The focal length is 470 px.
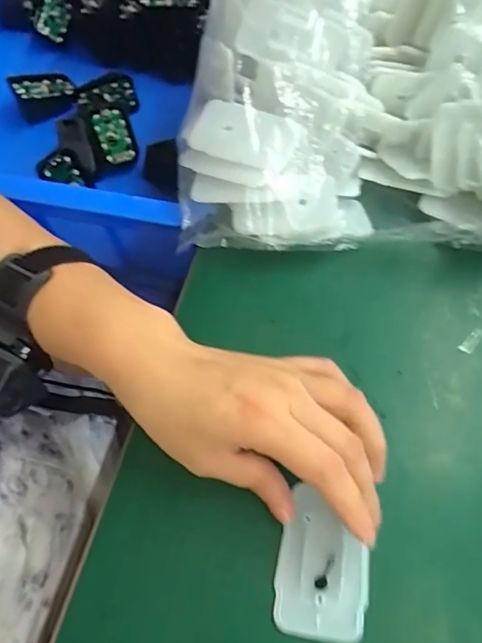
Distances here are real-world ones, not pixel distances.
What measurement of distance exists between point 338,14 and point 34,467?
372mm

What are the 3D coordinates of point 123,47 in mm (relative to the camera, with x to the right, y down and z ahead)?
(-141, -332, 577)

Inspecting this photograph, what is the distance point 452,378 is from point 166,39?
0.491 metres

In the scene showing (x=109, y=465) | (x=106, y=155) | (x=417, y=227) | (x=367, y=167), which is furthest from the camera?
(x=106, y=155)

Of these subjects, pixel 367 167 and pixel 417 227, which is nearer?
pixel 417 227

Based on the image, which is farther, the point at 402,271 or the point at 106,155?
the point at 106,155

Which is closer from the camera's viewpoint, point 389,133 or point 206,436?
point 206,436

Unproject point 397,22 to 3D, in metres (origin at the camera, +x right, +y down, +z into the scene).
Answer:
(0.114, -0.216, 0.330)

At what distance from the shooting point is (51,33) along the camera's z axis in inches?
22.69

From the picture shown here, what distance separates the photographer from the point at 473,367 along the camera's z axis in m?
0.277

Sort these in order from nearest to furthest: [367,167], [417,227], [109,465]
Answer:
[417,227]
[367,167]
[109,465]

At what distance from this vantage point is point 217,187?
1.030 feet

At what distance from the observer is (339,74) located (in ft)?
0.965

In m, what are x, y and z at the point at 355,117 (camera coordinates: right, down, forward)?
(0.074, -0.131, 0.296)

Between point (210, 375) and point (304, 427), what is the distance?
0.052 meters

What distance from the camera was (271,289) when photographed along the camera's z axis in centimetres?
33.5

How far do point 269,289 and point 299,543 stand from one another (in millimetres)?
167

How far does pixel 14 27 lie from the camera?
602 millimetres

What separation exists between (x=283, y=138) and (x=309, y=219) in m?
0.054

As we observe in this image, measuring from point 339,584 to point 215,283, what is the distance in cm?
20.9

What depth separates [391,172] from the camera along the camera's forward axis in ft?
1.043

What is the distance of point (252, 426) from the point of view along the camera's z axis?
21.3 cm

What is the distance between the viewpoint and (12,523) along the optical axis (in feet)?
1.000
